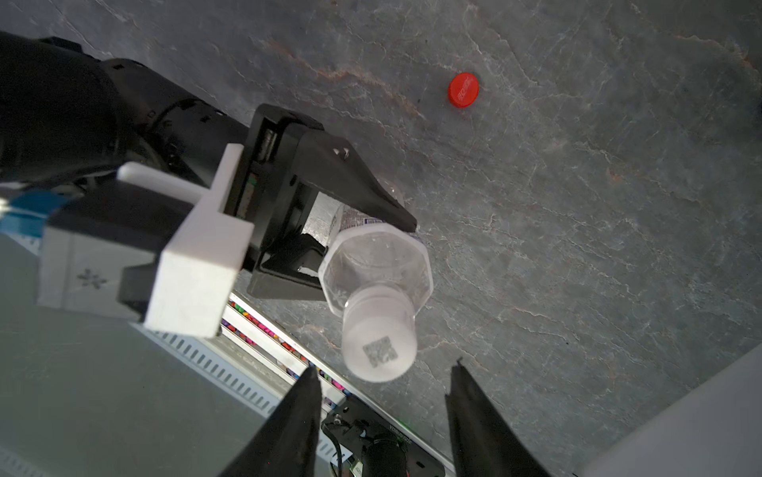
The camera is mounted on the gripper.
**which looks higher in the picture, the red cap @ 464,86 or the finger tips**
the red cap @ 464,86

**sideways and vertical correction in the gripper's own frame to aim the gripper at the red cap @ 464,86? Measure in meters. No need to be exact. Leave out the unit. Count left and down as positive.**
(-0.08, -0.09)

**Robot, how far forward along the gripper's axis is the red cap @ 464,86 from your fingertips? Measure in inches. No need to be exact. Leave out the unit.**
9

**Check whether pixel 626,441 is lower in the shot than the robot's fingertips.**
yes

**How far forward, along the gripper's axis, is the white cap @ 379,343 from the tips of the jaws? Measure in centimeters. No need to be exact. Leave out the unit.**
1

